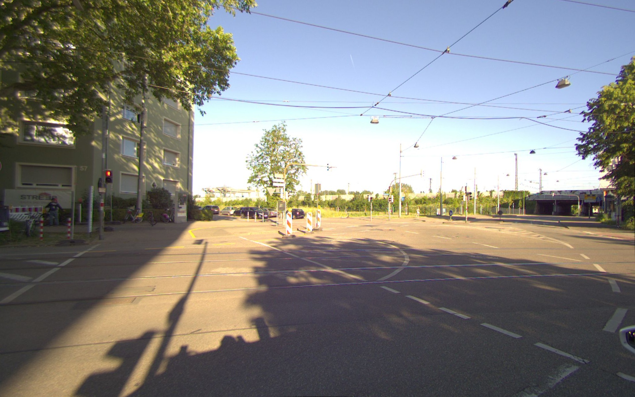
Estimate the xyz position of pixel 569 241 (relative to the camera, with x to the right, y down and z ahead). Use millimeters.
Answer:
(11109, 1743, 14493)

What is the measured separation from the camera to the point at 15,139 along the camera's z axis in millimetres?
21635

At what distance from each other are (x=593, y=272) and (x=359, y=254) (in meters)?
5.73

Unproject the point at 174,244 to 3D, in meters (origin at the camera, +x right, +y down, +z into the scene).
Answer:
(-5.40, 1.55, 12.11)

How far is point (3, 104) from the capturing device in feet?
70.2

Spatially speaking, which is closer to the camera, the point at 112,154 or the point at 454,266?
the point at 454,266

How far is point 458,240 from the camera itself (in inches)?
560

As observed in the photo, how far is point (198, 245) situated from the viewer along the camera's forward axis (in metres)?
11.6

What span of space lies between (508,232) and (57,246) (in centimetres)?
2116

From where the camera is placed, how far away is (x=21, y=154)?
21815 mm

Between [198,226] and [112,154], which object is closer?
[198,226]

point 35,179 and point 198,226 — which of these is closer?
point 198,226

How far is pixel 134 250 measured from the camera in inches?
400

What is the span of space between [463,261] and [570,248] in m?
6.46

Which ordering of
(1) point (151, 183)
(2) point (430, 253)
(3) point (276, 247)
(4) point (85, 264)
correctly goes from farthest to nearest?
(1) point (151, 183), (3) point (276, 247), (2) point (430, 253), (4) point (85, 264)

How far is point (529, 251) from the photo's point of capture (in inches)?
442

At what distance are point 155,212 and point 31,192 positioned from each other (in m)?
7.49

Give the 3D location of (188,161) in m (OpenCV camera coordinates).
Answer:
(-14.83, -4.22, 36.71)

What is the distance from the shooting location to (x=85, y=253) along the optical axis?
956cm

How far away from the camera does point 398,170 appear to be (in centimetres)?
4820

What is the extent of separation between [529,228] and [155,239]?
22377mm

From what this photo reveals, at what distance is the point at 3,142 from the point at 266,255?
23.1m

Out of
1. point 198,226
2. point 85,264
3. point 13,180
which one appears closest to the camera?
point 85,264
